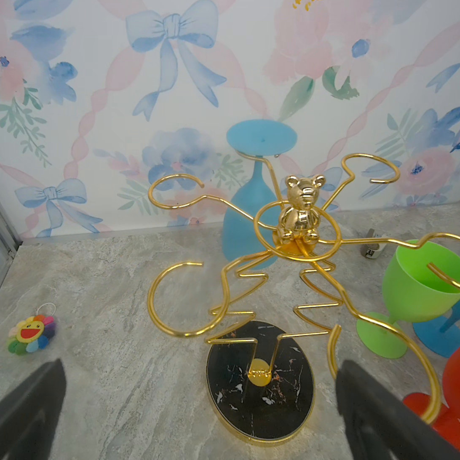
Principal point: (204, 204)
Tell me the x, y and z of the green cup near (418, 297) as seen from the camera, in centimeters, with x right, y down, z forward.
(27.1, 9.6, 35.0)
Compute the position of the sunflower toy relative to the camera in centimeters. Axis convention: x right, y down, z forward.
(-27.1, 18.2, 45.4)
